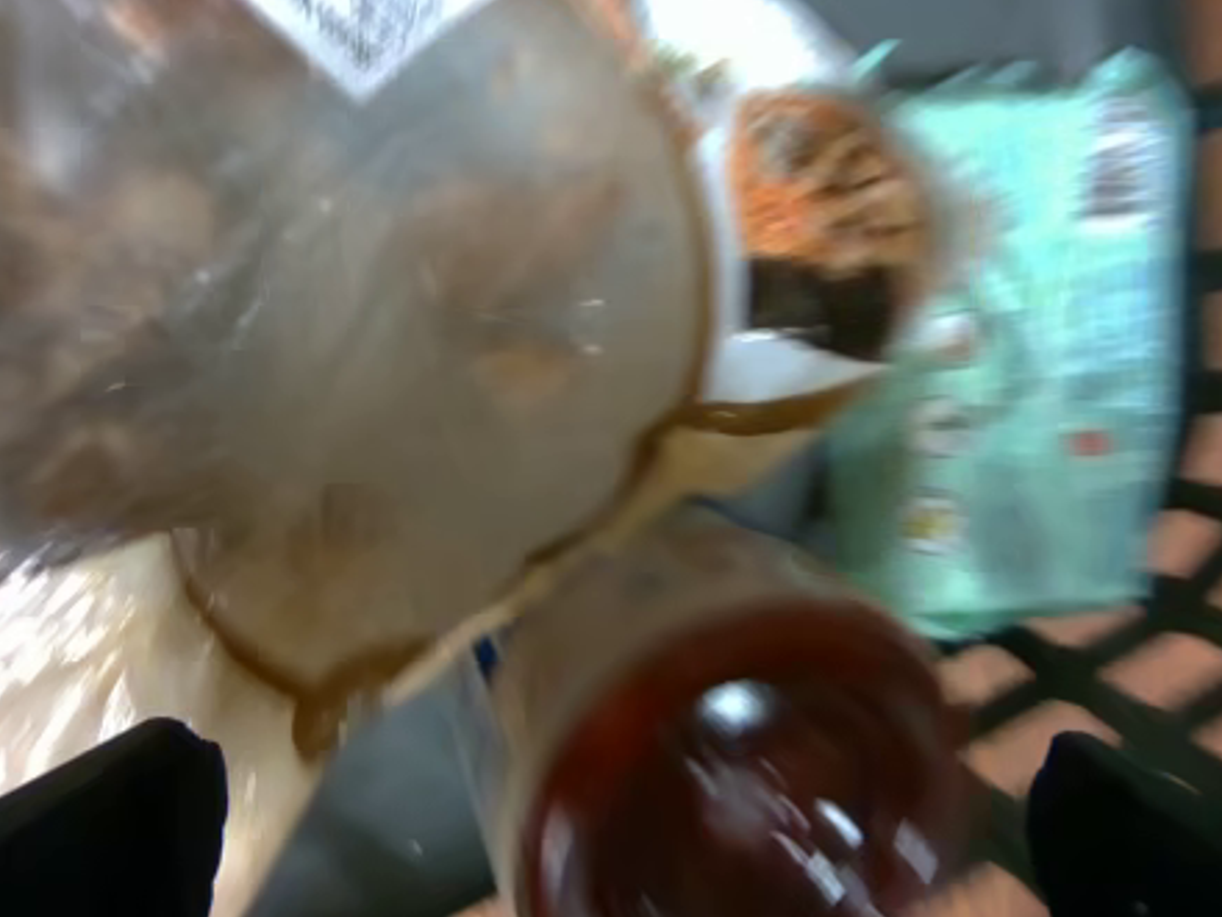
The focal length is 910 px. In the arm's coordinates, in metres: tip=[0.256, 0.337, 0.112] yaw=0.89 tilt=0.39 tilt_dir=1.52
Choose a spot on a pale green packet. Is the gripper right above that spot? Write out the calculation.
Pale green packet: at (998, 448)
Going straight down, the gripper lands at: (568, 702)
Error right in the picture ≈ 0.101 m
Error up in the picture ≈ 0.015 m
Picture right, in the arm's axes = (cos(yaw), sin(yaw)) = (cos(0.89), sin(0.89)) = (0.629, 0.777)
Picture up, in the arm's axes = (-sin(yaw), cos(yaw)) = (-0.777, 0.629)
Move = error right * picture right + error up * picture up = 0.101 * (0.629, 0.777) + 0.015 * (-0.777, 0.629) = (0.052, 0.088) m
Target = tip + move = (0.256, 0.337) + (0.052, 0.088) = (0.308, 0.425) m
Distance to move = sqrt(0.052^2 + 0.088^2) = 0.102 m
Lined up (within 0.02 m)? 0.102 >= 0.02, so no
